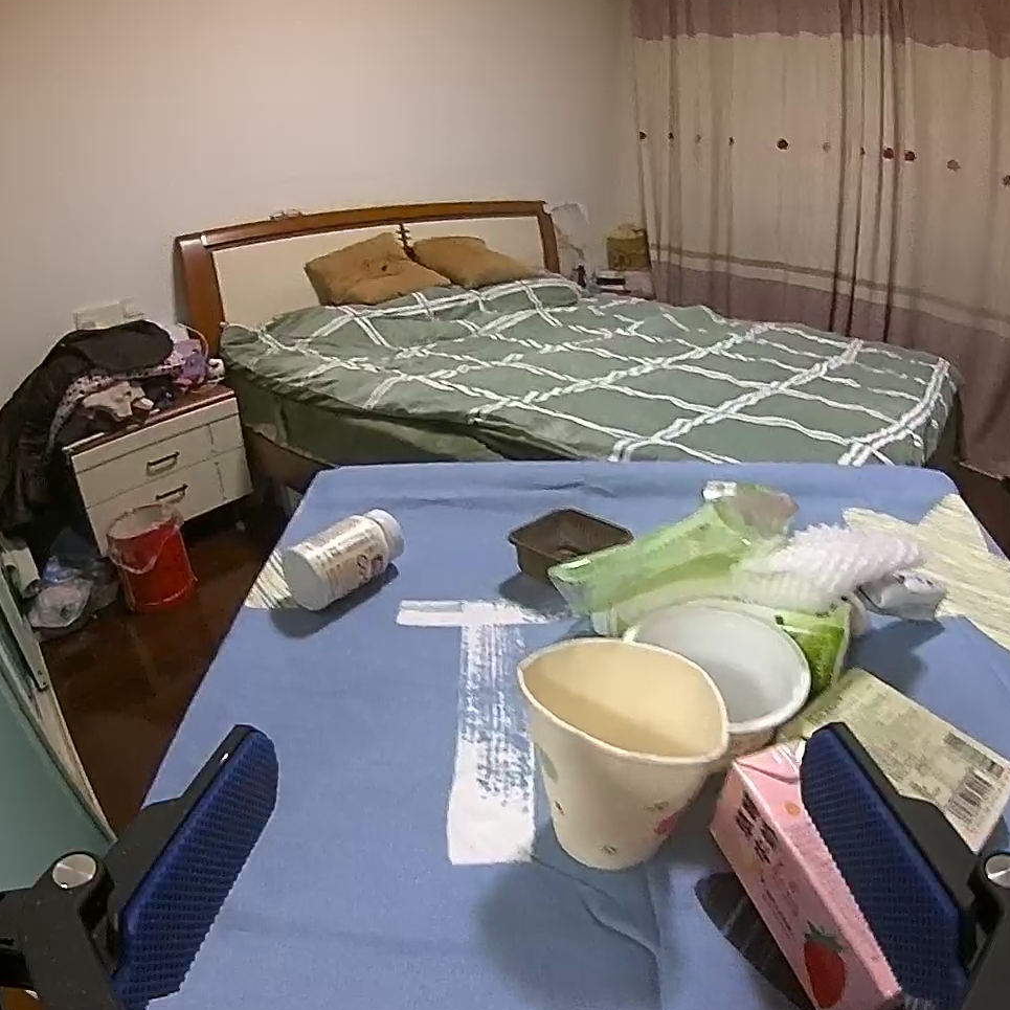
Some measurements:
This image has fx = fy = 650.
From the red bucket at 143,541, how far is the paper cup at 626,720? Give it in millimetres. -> 1737 millimetres
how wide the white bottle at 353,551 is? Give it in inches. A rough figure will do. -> 2 inches
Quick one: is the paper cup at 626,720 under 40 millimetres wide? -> no
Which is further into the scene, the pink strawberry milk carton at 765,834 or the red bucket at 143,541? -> the red bucket
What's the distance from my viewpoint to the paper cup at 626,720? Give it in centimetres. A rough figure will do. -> 26 centimetres
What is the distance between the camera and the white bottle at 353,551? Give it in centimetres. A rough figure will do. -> 42 centimetres
